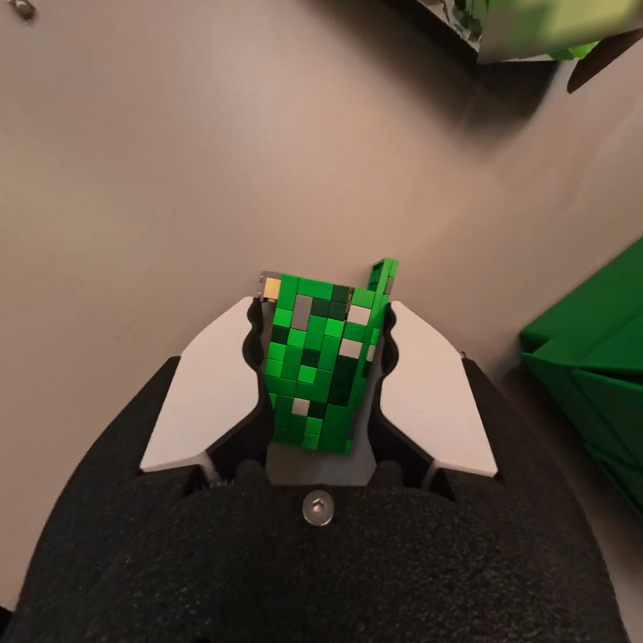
| the spot at pixel <620, 224> distance from viewpoint | 15 cm |
| the grey table at <174, 156> depth estimate | 14 cm |
| farther item, the green pixel-patterned block at <318, 365> vs the spot at pixel <299, 484> | The spot at pixel <299, 484> |
| nearer the camera, the green bin at <591, 365> or the spot at pixel <138, 374> | The green bin at <591, 365> |
| the spot at pixel <491, 337> → the green bin at <591, 365> length | 6 cm |
